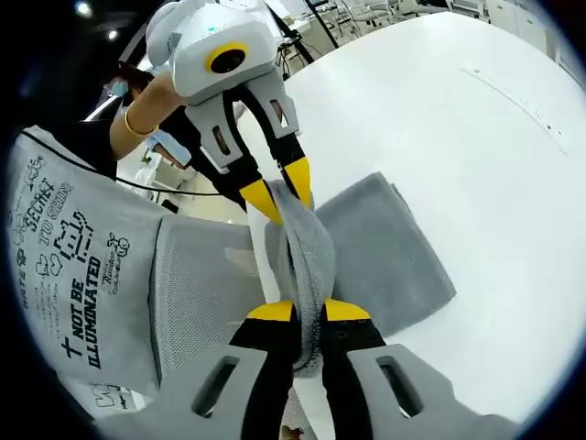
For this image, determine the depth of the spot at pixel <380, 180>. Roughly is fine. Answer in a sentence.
Its depth is about 25 centimetres.
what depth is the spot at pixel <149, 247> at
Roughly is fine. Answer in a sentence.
Its depth is about 24 centimetres.
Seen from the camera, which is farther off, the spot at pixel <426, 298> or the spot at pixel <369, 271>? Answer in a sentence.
The spot at pixel <369, 271>, it's more distant.
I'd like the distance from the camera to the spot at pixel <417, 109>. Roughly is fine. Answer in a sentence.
It's roughly 25 centimetres from the lens.
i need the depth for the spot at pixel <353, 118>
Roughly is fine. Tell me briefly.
Close to 32 centimetres.
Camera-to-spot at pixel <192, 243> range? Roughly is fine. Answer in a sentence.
Its depth is about 29 centimetres.
